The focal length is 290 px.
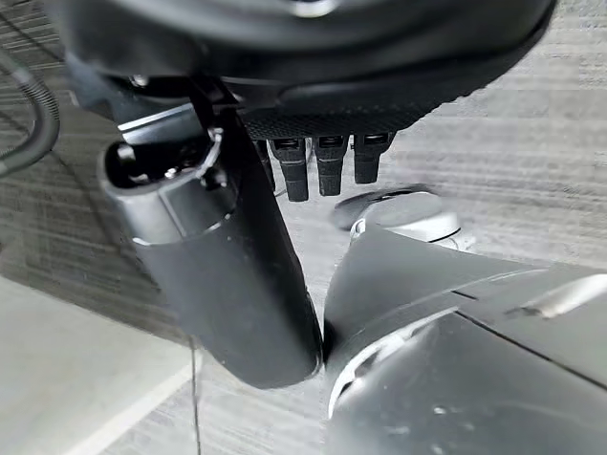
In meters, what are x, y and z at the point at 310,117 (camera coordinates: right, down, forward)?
(0.002, -0.029, 0.076)

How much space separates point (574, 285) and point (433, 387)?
5.6cm

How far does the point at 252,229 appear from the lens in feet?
0.235

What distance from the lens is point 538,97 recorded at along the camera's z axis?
1.746 ft

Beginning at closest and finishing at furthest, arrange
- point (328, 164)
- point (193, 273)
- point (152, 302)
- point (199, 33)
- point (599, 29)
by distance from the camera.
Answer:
point (199, 33)
point (193, 273)
point (328, 164)
point (599, 29)
point (152, 302)

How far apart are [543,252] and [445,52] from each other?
0.662 metres

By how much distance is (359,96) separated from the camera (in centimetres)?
6.6

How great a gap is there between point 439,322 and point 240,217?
77 mm

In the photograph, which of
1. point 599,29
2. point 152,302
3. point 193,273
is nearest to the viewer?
point 193,273

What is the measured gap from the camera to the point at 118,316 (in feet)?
3.181

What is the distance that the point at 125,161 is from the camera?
6.6 cm

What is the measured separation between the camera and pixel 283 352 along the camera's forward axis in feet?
0.319

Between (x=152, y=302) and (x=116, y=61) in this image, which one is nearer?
(x=116, y=61)

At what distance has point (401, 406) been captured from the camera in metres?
0.084

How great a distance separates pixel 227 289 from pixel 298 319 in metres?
0.028

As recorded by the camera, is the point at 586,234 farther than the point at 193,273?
Yes

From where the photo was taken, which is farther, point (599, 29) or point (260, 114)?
point (599, 29)

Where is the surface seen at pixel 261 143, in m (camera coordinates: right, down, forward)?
(-0.018, -0.035, 0.123)

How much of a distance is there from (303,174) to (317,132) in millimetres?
57

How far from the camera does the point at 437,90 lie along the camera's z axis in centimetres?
6.6

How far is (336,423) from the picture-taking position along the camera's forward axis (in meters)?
0.088

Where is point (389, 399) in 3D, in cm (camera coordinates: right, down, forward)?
(2.6, 5.2, 8.6)

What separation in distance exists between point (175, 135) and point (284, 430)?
0.935 metres
